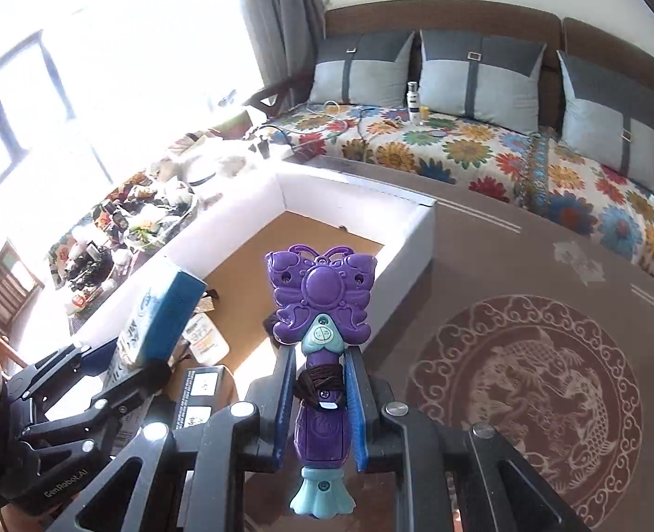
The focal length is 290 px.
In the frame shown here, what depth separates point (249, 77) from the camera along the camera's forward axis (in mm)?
1487

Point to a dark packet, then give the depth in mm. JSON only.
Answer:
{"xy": [200, 397], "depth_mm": 280}

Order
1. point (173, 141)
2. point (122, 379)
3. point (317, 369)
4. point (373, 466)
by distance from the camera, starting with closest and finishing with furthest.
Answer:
point (373, 466), point (317, 369), point (122, 379), point (173, 141)

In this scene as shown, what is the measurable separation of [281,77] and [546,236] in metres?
1.67

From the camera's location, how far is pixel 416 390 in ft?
0.94

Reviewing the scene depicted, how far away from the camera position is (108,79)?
1.77 meters

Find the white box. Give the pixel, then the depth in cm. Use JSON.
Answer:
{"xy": [359, 208], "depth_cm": 43.2}

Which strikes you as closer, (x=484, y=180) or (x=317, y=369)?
(x=317, y=369)

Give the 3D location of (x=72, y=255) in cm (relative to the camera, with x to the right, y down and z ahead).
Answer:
(-84.6, -4.8, 67.4)

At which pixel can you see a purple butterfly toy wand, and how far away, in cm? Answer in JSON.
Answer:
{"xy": [319, 296], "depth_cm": 11.9}

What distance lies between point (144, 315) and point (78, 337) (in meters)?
0.32

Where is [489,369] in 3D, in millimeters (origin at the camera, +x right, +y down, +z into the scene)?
(191, 117, 280)

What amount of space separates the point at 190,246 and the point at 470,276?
17.23 inches

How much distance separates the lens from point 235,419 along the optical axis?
0.07 meters

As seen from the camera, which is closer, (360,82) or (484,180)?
(484,180)

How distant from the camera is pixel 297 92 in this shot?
1462 mm

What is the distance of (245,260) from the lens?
1.600ft

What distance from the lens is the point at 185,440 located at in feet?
0.21

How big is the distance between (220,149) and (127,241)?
17.74 inches

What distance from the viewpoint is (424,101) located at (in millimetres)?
1056
